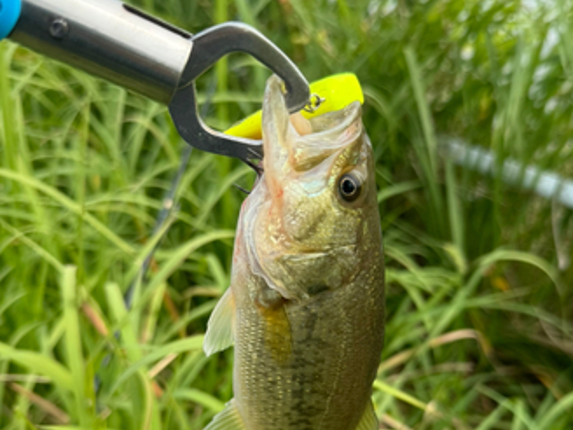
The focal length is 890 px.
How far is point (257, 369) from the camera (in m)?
0.333
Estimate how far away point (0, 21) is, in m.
0.274
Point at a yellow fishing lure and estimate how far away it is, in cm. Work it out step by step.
Pixel: (320, 88)
Edges: (226, 133), (358, 84)
Size in pixels = √((358 - 226)² + (133 - 84)²) = 141 px
Actual size ≈ 5.2 cm
Distance from the camera = focal length · actual size / size in pixels = 890 · 5.2 / 141 = 32.8 cm
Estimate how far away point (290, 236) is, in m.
0.339
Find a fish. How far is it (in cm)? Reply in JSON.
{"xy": [301, 332], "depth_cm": 33.1}
